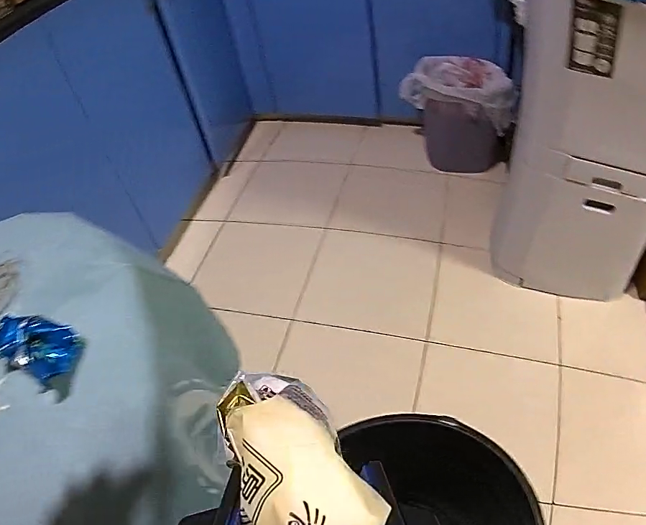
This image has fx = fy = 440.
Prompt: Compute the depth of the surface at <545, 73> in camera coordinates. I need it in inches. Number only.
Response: 24.7

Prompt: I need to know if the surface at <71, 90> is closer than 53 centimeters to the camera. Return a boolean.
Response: False

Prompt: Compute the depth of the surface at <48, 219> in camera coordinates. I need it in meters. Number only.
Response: 0.355

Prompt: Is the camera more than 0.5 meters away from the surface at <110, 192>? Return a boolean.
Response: True

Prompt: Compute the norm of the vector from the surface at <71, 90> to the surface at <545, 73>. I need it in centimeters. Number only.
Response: 87.0

